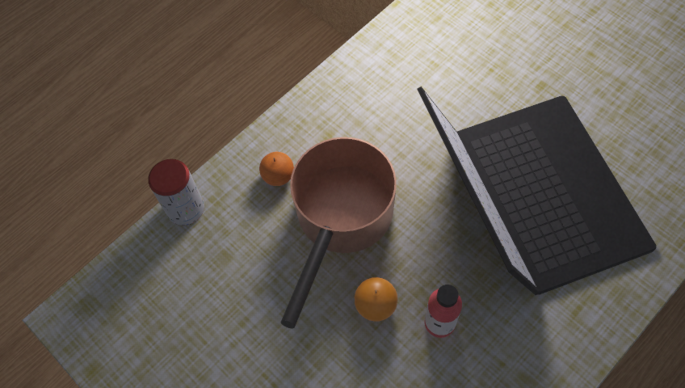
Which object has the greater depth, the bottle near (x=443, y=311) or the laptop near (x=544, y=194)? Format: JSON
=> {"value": "laptop"}
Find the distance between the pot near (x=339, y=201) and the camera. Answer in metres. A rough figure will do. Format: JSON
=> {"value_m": 1.3}
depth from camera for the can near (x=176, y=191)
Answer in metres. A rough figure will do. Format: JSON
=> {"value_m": 1.2}
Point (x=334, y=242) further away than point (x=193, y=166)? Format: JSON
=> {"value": false}
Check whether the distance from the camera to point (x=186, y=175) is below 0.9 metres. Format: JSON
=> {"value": false}
